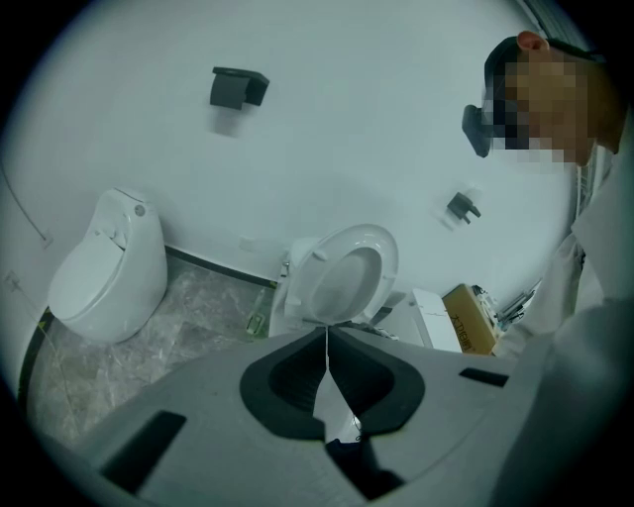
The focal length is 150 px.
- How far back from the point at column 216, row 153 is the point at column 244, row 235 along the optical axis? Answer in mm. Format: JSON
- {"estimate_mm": 271}
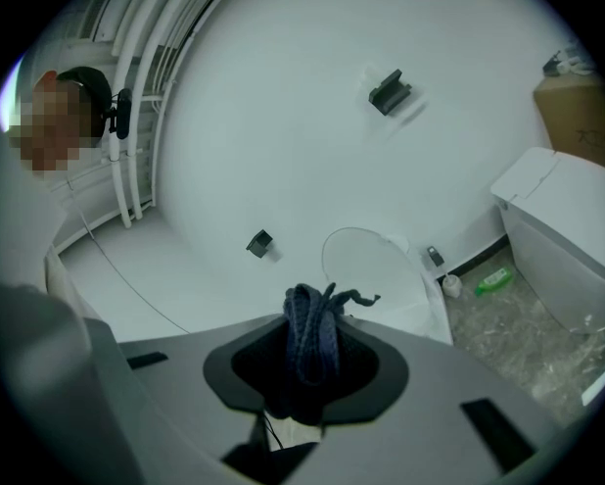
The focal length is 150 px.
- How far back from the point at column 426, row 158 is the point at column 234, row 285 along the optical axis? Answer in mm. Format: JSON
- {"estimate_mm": 1190}
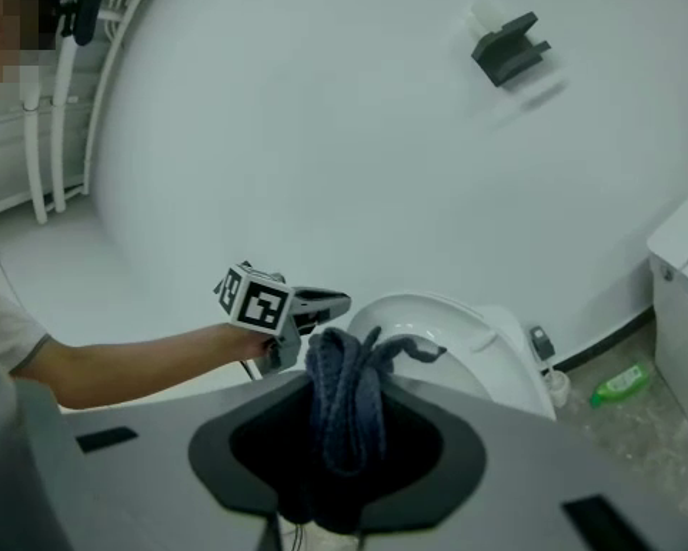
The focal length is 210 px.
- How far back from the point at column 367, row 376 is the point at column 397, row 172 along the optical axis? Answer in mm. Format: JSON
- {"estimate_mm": 422}
